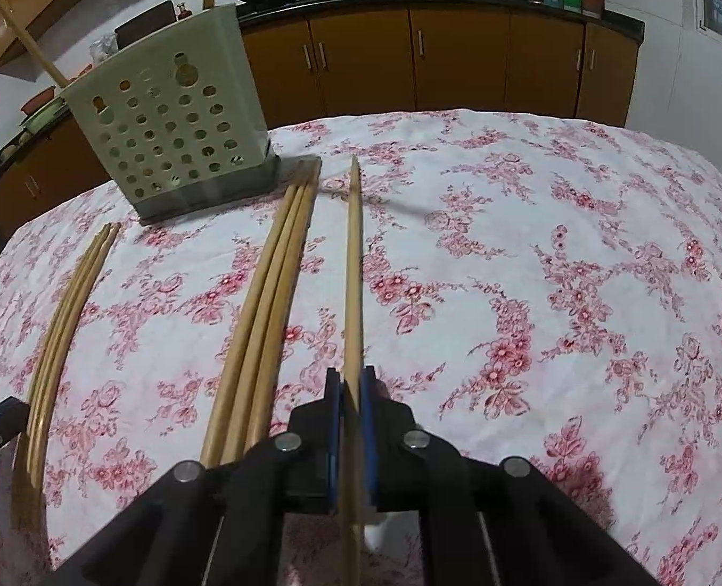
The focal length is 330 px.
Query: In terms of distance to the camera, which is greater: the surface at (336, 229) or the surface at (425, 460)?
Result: The surface at (336, 229).
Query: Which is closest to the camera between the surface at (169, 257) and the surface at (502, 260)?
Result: The surface at (502, 260).
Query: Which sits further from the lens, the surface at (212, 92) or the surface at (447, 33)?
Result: The surface at (447, 33).
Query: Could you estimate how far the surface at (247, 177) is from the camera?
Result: About 223 millimetres.
